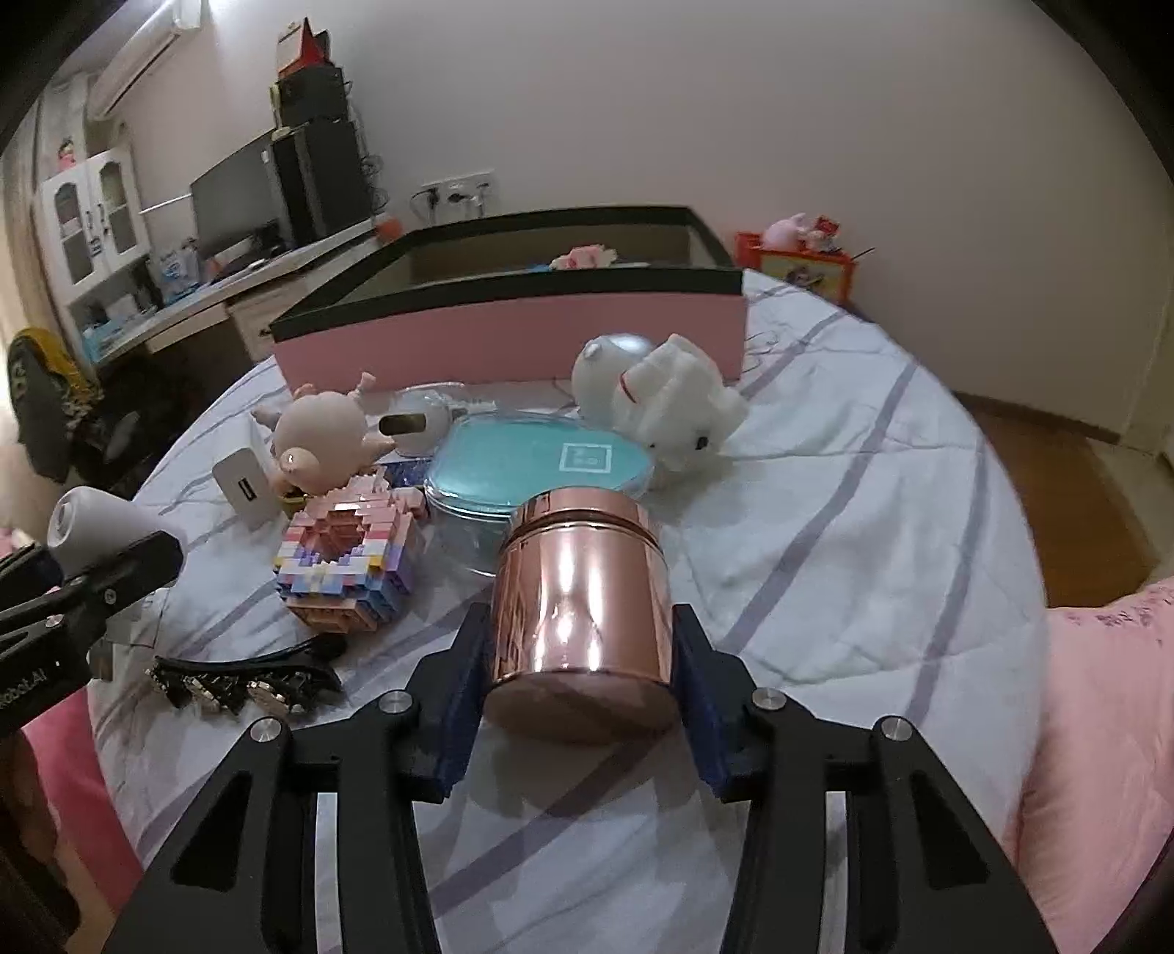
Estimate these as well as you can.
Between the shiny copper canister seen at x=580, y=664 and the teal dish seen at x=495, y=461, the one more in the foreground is the shiny copper canister.
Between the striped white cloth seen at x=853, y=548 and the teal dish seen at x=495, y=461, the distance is 12.3 cm.
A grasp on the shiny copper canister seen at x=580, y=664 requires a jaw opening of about 4.0 cm.
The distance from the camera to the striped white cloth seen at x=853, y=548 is 13.4 cm.
